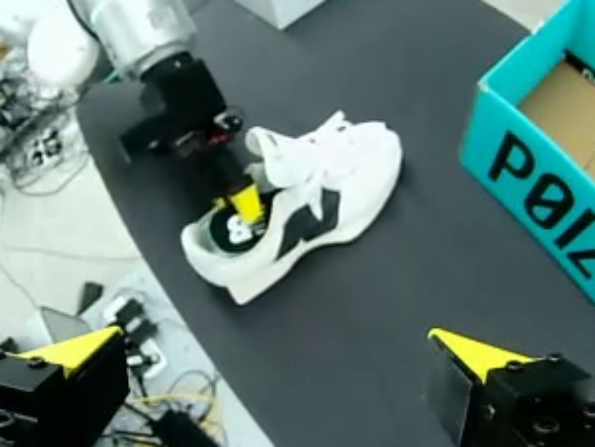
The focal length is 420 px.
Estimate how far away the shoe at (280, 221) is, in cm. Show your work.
Actual span ≈ 24.4 cm
Edge pixels: (231, 296), (347, 123)
Span in the image = √((347 − 231)² + (296 − 123)²) = 208 px
Distance from the camera = focal length × actual span ÷ span in the image = 420 × 24.4 ÷ 208 = 49.3 cm
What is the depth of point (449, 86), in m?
0.576
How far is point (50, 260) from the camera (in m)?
1.533
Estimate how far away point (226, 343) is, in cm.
49.0
